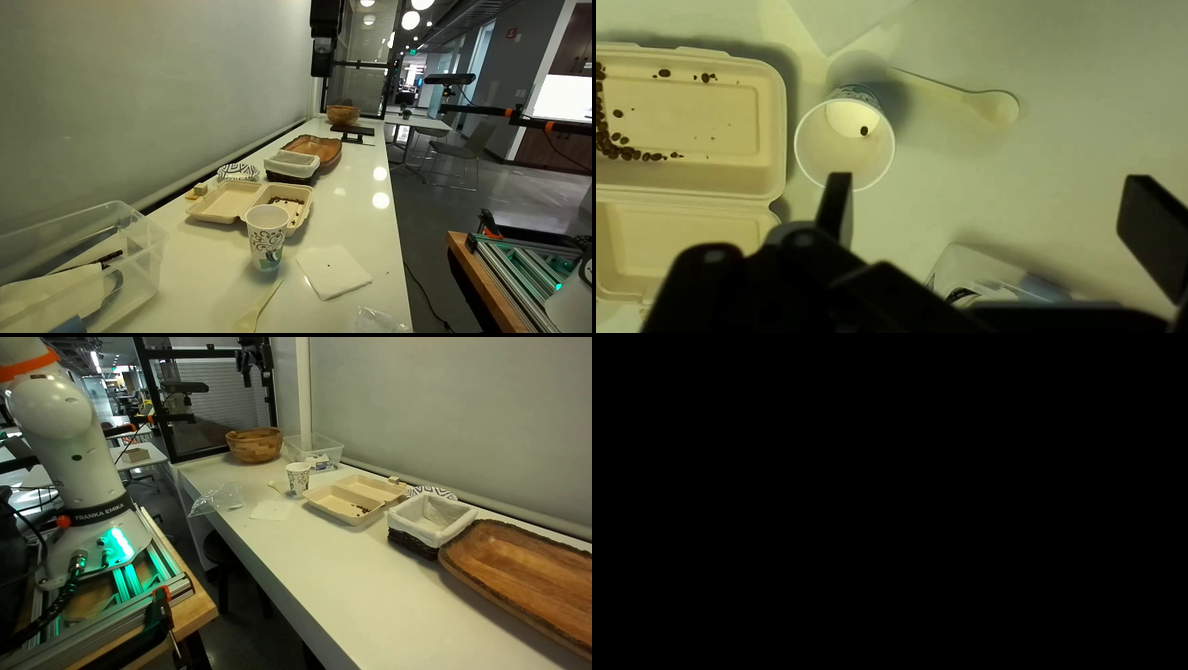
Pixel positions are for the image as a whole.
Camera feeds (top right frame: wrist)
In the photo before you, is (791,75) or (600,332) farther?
(600,332)

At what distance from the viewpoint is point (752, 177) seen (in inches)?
21.67

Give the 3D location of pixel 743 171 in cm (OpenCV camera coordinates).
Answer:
(-16.6, 0.5, 55.6)

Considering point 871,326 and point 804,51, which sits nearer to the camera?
point 871,326

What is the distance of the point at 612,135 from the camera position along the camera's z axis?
0.542 metres

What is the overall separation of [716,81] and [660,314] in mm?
469

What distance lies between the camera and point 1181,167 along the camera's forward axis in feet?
1.848

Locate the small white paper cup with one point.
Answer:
(825, 148)

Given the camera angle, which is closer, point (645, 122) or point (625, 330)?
point (645, 122)

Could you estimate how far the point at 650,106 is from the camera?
531mm

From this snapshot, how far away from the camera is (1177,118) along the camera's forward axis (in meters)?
0.540

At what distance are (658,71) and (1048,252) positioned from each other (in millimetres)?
488

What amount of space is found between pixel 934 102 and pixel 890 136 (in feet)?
0.386

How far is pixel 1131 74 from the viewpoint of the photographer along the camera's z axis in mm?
520

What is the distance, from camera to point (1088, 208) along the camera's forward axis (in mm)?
585

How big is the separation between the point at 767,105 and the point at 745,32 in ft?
0.258

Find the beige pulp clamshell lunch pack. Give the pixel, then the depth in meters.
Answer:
(677,190), 0.533 meters

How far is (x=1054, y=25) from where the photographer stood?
49.9cm

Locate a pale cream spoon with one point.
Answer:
[963, 93]

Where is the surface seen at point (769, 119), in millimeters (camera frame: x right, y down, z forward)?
(-132, -51, 539)
